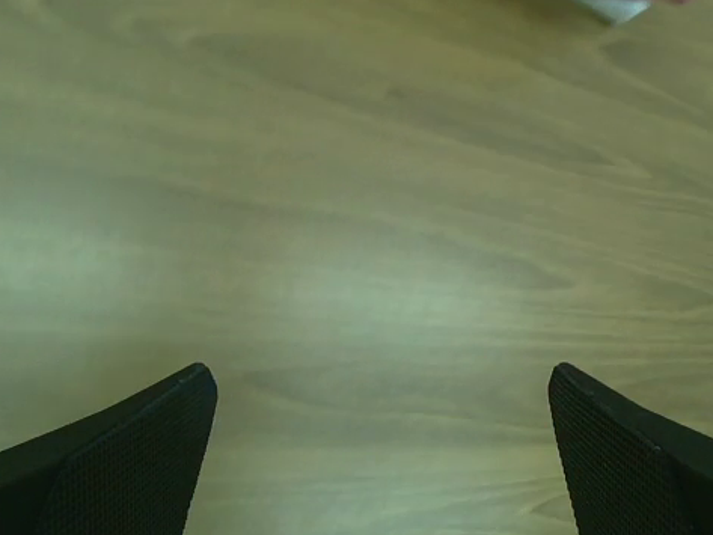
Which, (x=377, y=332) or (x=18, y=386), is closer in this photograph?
(x=18, y=386)

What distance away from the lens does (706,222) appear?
38.5 centimetres

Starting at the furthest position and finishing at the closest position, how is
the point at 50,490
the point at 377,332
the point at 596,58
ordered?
the point at 596,58 > the point at 377,332 > the point at 50,490

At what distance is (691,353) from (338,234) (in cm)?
25.3

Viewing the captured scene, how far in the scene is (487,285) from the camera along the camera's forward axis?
1.034 feet

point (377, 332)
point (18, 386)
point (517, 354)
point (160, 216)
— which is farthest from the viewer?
point (517, 354)

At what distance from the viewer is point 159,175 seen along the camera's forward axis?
10.26 inches

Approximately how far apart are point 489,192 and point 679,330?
0.166 meters

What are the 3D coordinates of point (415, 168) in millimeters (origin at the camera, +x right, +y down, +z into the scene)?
(31, -51, 306)

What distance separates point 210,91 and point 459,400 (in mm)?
191

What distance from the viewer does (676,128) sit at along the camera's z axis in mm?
382

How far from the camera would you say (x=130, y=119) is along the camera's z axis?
10.18 inches

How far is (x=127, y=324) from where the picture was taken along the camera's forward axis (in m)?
0.249

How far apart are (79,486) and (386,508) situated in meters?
0.217

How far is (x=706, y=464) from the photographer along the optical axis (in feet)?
0.255

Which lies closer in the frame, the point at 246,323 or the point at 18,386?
the point at 18,386

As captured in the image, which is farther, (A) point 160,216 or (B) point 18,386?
(A) point 160,216

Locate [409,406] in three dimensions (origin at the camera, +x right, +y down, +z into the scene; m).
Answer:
(0.027, 0.070, 0.291)

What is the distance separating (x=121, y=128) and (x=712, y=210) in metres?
0.367

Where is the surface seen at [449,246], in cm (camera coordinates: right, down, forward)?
(4.9, -1.1, 30.9)

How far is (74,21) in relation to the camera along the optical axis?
0.255 metres

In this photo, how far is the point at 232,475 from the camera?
0.845 ft

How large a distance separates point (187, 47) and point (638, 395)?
0.314m
